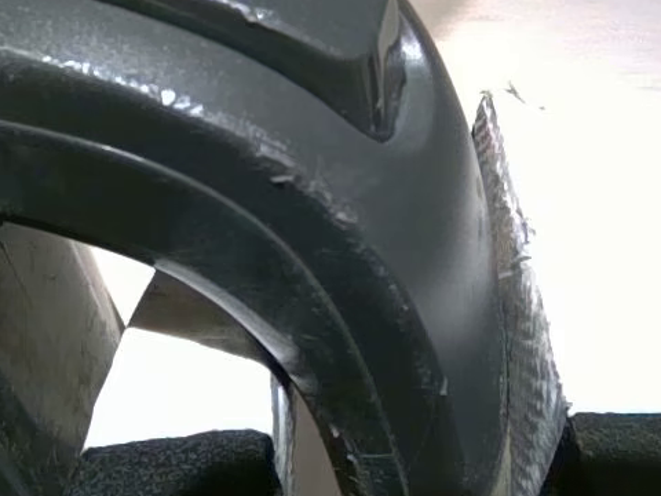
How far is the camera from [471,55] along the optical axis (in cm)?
51.2

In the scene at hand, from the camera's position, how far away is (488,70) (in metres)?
0.51

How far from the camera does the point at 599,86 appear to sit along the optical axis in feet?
1.66

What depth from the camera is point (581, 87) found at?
0.51 m

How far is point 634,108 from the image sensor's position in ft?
1.64
